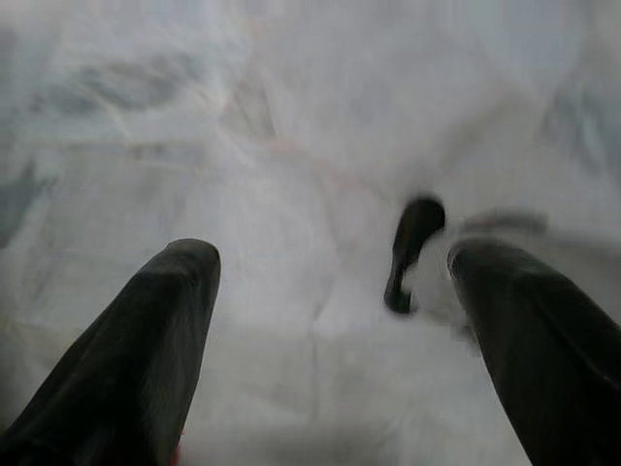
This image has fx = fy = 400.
- Estimate, in the real 3D scene, the distance from the surface at (x=353, y=22) to the surface at (x=464, y=194). Answer in a sentence.
- In the real scene, the surface at (x=353, y=22) and the surface at (x=464, y=194) are separated by 12.5 inches, point to point.
- Measure the surface at (x=389, y=446) to the surface at (x=302, y=195), straight line. Answer in a sentence.
- The straight-line distance between the surface at (x=389, y=446) and the surface at (x=302, y=195) is 17.4 inches.
- If you measured straight from the surface at (x=293, y=147) to the surface at (x=235, y=33) with a ruler, what would you get? Answer in a sentence.
- The direct distance between the surface at (x=293, y=147) and the surface at (x=235, y=33) works out to 8.1 inches.
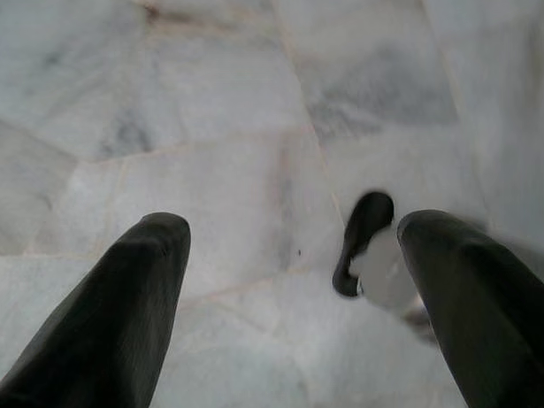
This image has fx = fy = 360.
- Estimate, in the real 3D scene, the distance from the surface at (x=352, y=22) to the surface at (x=226, y=342). Answer in a sentence.
- In the real scene, the surface at (x=352, y=22) and the surface at (x=226, y=342) are separated by 24.1 inches, point to point.
- Measure the surface at (x=307, y=347) to the surface at (x=202, y=121), straight line. Answer in a sentence.
- The straight-line distance between the surface at (x=307, y=347) and the surface at (x=202, y=121) is 17.6 inches.
- If you measured straight from the surface at (x=148, y=138) to the surface at (x=302, y=228) with a ruler, what would you get? Answer in a sentence.
- The direct distance between the surface at (x=148, y=138) and the surface at (x=302, y=228) works out to 12.7 inches.
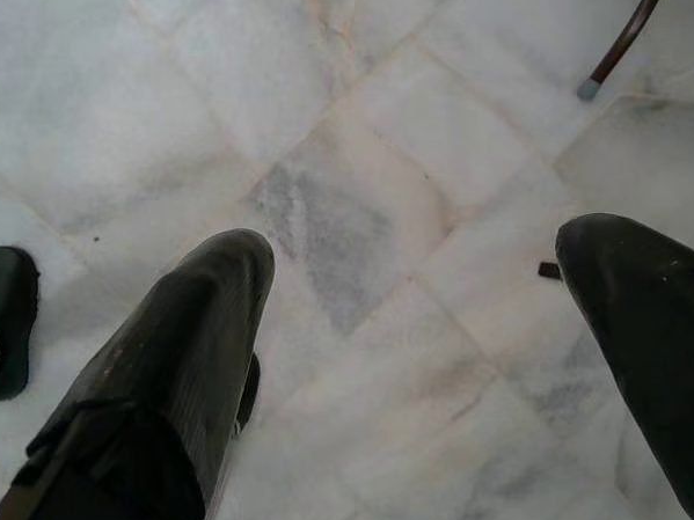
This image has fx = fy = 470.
- Estimate, in the real 3D scene, the distance from the surface at (x=48, y=28) to the surface at (x=293, y=455). Answer in a sentence.
- In the real scene, the surface at (x=48, y=28) and the surface at (x=293, y=455) are separated by 26.3 inches, point to point.
- Measure the surface at (x=56, y=249) to the surface at (x=154, y=210), straight line. Answer in a sentence.
- The straight-line distance between the surface at (x=56, y=249) and the surface at (x=154, y=210) is 5.4 inches.
- If you measured straight from the surface at (x=335, y=210) to the surface at (x=429, y=475) with a ruler, what would you get? Answer in a sentence.
- The direct distance between the surface at (x=335, y=210) and the surface at (x=429, y=475) works out to 16.2 inches.
